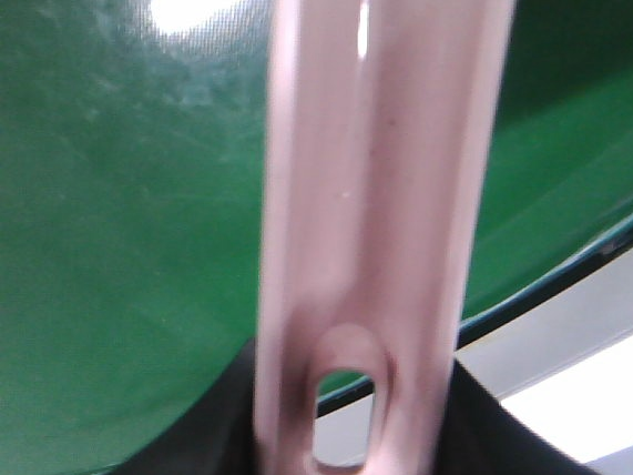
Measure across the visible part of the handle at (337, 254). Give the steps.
True size ≈ 3.4 cm
Endpoints: (262, 251), (469, 261)
Size in the image = √((469 - 262)² + (261 - 251)²) = 207 px
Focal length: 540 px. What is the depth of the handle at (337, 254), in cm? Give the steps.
Depth = focal length · true size / size in the image = 540 · 3.4 / 207 = 8.9 cm
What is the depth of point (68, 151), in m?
0.196
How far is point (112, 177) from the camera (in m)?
0.202
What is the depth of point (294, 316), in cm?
9.0
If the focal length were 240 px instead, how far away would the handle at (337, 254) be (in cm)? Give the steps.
Depth = focal length · true size / size in the image = 240 · 3.4 / 207 = 3.9 cm
